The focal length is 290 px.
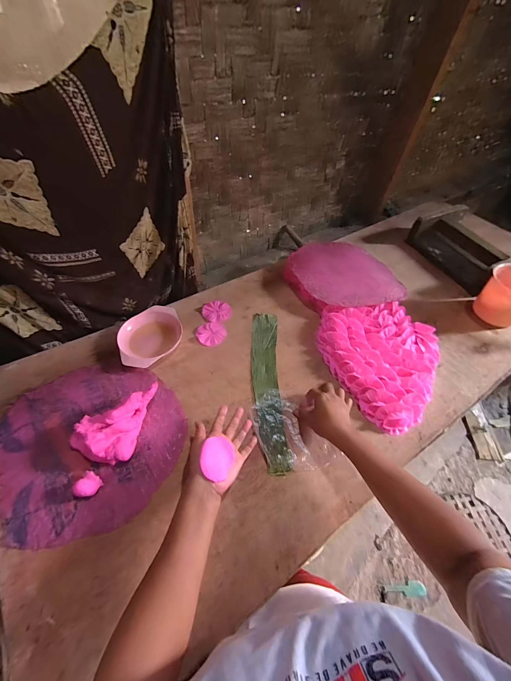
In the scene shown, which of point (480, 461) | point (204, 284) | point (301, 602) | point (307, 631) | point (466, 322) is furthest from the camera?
point (480, 461)

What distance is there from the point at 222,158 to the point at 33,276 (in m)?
0.560

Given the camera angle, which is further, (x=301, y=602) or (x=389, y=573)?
(x=389, y=573)

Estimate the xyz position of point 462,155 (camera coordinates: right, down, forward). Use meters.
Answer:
(1.050, -0.936, 1.447)

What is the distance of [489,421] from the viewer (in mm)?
1641

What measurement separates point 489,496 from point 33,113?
2.074 metres

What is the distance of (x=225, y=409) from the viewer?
0.561 meters

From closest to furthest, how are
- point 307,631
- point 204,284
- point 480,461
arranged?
point 307,631
point 204,284
point 480,461

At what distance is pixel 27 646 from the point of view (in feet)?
1.210

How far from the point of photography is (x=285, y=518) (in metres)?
0.487

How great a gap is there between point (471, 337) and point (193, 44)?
94.9 cm

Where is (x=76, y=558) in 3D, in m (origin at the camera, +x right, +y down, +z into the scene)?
(-0.268, 0.326, 0.427)

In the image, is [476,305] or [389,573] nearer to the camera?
[476,305]

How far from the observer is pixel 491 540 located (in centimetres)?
127.2

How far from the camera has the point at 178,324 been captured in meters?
0.730

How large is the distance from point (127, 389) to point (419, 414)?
626mm

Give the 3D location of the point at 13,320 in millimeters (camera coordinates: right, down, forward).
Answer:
(-509, -43, 602)

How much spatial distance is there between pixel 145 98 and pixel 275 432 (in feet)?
2.151

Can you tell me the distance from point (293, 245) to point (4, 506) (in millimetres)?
1107

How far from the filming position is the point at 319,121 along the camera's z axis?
0.878 m

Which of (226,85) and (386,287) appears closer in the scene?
(226,85)

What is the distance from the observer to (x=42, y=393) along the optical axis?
59.3cm

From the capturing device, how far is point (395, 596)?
1152 millimetres
